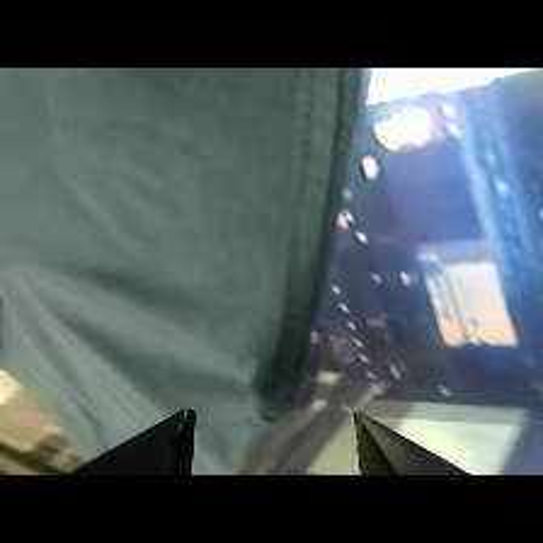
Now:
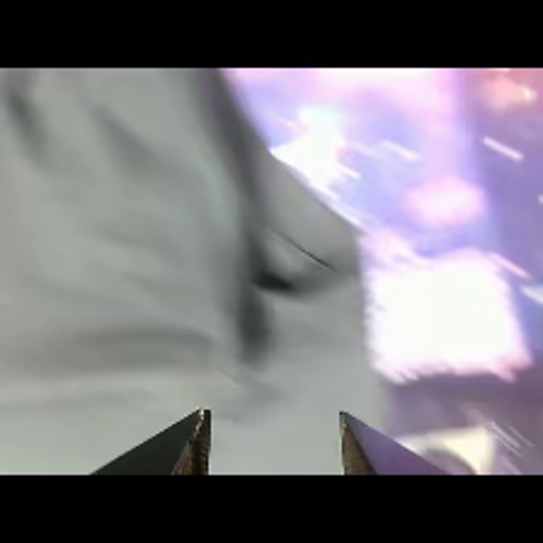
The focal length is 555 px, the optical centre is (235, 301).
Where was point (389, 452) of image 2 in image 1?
on the gripper
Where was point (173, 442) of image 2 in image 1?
on the gripper
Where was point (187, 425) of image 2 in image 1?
on the gripper
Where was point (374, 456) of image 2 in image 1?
on the gripper
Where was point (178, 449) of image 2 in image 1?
on the gripper
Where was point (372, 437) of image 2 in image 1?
on the gripper
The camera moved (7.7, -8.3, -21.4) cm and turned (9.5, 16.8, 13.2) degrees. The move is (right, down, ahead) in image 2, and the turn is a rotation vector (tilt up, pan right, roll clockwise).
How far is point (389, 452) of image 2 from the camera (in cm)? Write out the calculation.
Same point in image 1: it moves with the camera, so can't triangulate
Depth ~ 12.7 cm
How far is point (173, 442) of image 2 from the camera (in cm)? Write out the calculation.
Same point in image 1: it moves with the camera, so can't triangulate
Depth ~ 13.5 cm
